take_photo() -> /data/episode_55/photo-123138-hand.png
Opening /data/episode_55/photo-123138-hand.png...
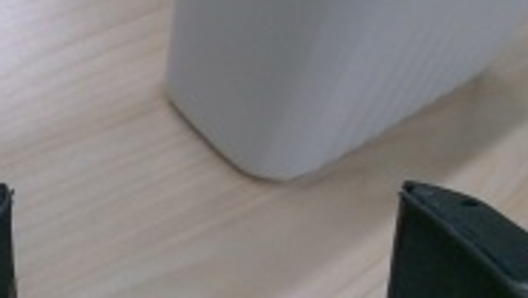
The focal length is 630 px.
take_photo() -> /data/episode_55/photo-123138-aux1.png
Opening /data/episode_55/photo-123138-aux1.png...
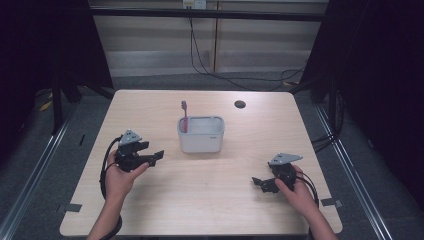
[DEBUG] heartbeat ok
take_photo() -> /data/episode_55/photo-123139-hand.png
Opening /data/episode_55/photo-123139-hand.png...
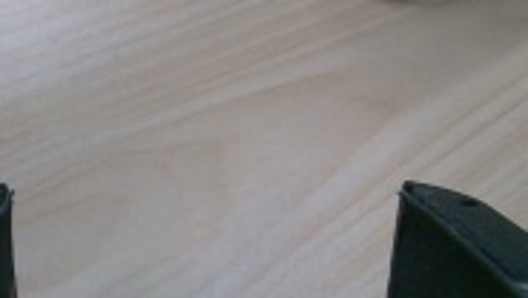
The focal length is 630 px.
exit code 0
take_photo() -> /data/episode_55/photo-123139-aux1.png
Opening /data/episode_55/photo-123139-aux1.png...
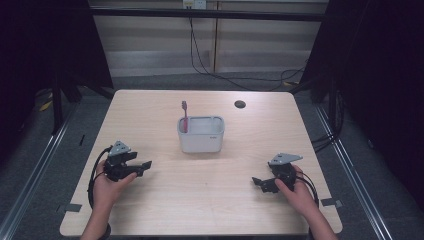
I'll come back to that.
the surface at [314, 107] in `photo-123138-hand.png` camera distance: 7.6 inches
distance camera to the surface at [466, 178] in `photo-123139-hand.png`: 6.9 inches
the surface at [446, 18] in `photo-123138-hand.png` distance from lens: 8.0 inches
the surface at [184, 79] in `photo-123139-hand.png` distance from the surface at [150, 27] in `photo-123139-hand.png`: 0.9 inches
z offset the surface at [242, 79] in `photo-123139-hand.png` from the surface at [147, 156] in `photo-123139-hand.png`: 0.9 inches
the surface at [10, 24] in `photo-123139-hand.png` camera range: 6.8 inches
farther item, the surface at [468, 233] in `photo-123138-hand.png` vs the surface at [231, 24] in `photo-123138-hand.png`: the surface at [231, 24] in `photo-123138-hand.png`
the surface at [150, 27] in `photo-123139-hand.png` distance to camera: 7.3 inches
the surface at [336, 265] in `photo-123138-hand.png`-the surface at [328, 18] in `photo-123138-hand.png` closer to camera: the surface at [328, 18] in `photo-123138-hand.png`
